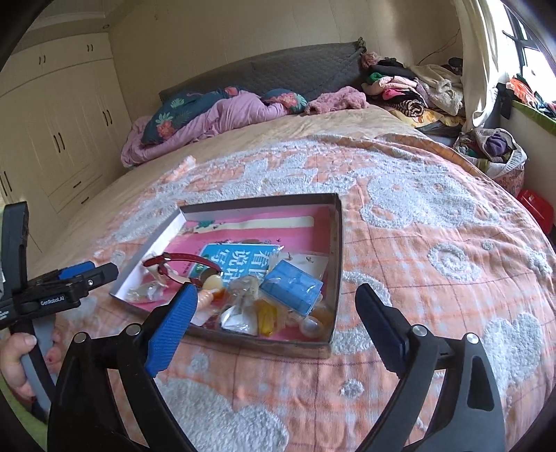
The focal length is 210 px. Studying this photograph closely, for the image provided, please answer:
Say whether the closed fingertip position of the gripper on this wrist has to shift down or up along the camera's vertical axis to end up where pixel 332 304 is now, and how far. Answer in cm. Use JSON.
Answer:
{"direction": "down", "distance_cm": 2.9}

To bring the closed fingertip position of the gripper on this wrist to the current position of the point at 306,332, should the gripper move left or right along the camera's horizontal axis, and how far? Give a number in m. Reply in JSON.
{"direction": "right", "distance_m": 0.025}

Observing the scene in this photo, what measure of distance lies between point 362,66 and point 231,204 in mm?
1900

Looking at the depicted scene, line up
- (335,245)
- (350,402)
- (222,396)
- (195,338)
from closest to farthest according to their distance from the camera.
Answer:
(350,402) < (222,396) < (195,338) < (335,245)

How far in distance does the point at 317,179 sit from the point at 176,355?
403 millimetres

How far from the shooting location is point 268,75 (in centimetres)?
158.1

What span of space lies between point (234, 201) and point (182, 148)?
122.6 centimetres

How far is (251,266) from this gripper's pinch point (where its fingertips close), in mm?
147

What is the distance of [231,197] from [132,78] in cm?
285.8

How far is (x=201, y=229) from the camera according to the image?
37.7 centimetres

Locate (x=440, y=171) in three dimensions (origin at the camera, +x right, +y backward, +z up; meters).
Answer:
(0.363, -0.356, 0.127)

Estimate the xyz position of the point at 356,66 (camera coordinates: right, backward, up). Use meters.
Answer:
(0.701, -1.381, 1.428)

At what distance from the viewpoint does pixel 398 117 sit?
43.67 inches

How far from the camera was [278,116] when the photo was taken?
1.312 meters

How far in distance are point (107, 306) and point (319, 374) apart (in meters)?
0.334

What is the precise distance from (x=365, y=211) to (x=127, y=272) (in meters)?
0.386

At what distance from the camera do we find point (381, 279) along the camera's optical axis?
0.207 metres

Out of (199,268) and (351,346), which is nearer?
(351,346)

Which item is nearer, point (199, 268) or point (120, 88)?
point (199, 268)

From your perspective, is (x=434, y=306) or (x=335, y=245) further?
(x=335, y=245)

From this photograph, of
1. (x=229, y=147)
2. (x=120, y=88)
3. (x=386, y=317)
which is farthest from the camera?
(x=120, y=88)

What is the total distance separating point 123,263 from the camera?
34.5 centimetres

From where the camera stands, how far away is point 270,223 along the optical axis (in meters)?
0.340

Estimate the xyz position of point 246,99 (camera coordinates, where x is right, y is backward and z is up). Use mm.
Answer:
(-206, -1288, 902)

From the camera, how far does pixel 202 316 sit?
21.3cm

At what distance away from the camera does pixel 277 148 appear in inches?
26.19

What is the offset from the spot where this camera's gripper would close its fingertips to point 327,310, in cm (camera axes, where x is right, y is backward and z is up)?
(4.3, -4.5, -3.5)
